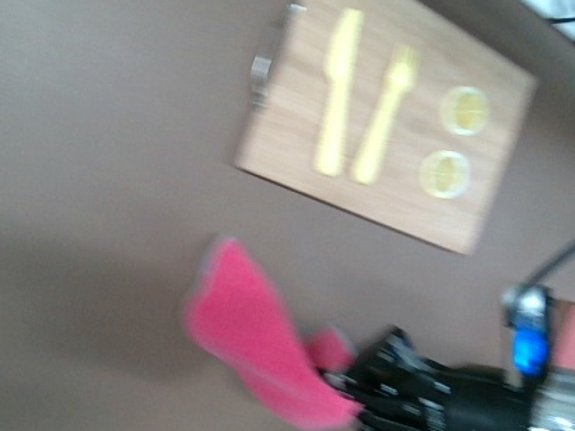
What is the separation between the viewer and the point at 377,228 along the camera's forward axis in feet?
2.175

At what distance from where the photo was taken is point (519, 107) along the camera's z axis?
2.374 ft

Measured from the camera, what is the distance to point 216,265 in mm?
579

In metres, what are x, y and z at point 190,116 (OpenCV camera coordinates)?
(-0.096, -0.097, 0.541)

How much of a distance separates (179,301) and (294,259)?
139mm

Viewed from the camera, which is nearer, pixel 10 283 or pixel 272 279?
pixel 10 283

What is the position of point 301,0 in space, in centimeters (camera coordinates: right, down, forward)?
(1.4, -21.9, 56.8)

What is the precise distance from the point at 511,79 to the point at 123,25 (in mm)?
481

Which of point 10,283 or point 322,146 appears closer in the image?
point 10,283

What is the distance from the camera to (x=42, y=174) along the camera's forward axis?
490mm

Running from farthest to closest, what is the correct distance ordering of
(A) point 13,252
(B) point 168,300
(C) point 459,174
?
(C) point 459,174 > (B) point 168,300 > (A) point 13,252

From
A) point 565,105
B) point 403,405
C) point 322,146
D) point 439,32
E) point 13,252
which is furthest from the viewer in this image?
point 565,105

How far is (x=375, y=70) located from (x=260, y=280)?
0.267 m

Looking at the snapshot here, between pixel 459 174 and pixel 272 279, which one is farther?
pixel 459 174

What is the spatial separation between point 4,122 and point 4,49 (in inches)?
2.41

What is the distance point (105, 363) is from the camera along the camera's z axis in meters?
0.546

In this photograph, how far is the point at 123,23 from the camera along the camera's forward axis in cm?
49.9

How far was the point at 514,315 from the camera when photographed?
0.388 metres

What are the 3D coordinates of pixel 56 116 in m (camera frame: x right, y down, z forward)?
(-0.210, -0.089, 0.487)

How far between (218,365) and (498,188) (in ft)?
1.425

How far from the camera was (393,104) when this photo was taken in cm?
63.8

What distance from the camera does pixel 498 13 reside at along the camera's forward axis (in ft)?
2.246

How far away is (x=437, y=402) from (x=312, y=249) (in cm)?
27.3
